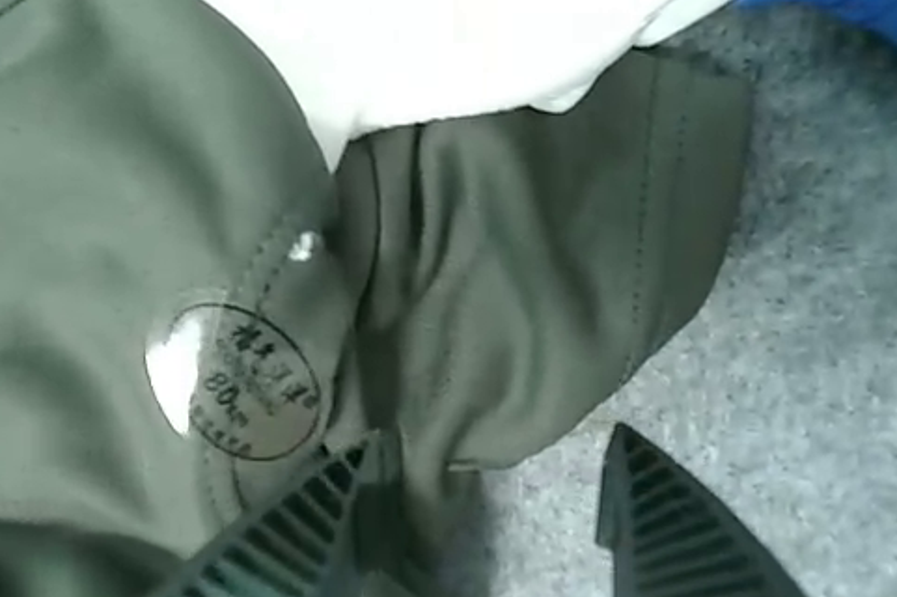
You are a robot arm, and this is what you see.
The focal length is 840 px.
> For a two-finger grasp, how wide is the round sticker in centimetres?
Around 2.9 cm across.
